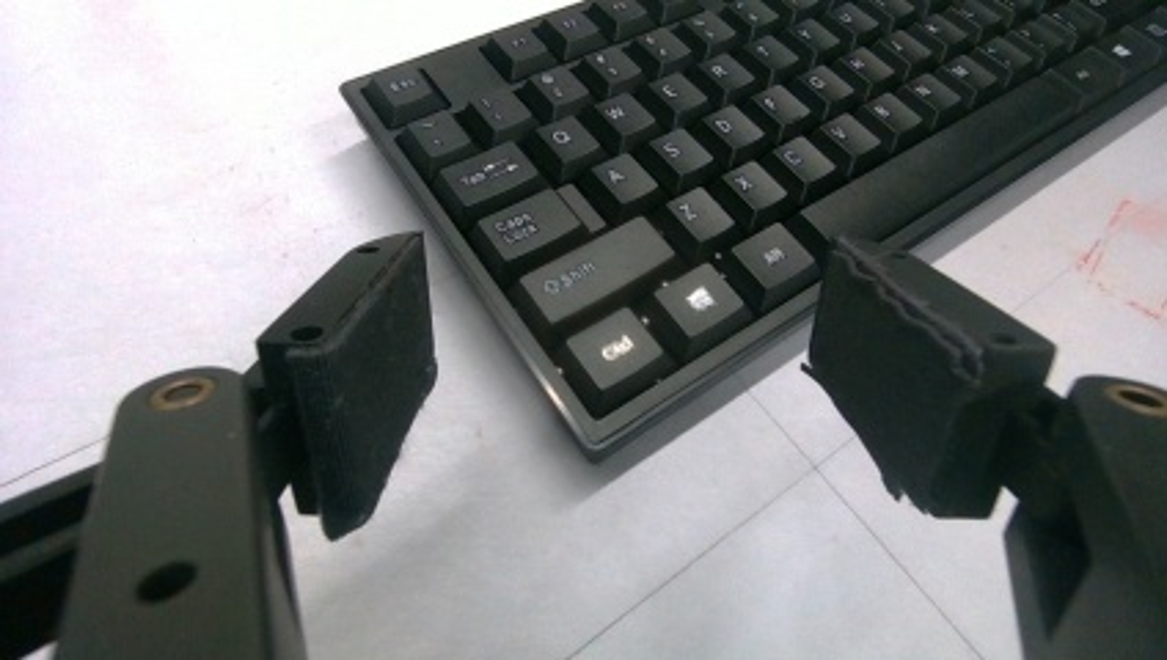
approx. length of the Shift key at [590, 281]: 3.8 centimeters
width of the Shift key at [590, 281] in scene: 1.7 centimeters
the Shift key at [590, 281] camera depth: 13.6 centimeters
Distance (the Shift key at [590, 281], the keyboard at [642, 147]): 5.1 centimeters
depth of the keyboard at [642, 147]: 16.5 centimeters
